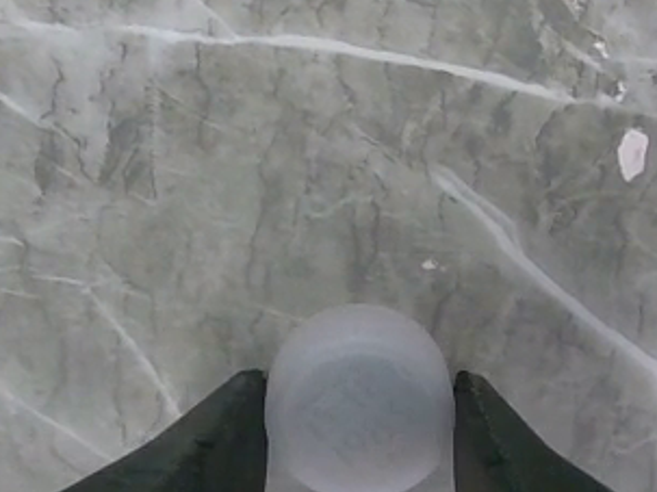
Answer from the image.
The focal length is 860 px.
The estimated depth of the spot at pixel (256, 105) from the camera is 14 centimetres.
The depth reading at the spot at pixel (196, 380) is 15 centimetres.
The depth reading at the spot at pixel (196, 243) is 14 centimetres.
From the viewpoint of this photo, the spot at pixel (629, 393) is 15 centimetres away.
